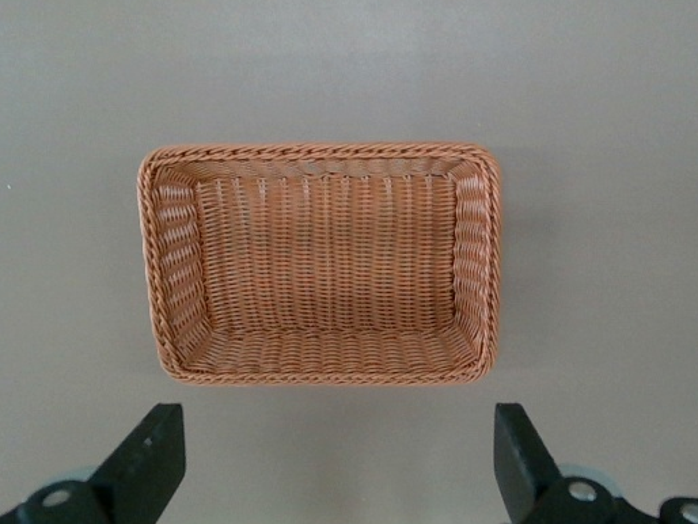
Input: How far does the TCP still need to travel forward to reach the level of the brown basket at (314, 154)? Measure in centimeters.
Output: 32.5cm
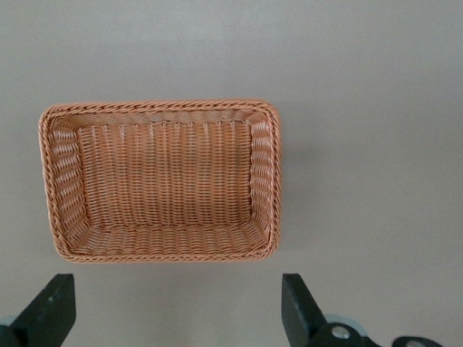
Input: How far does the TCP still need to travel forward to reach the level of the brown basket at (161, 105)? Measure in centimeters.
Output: 32.6cm
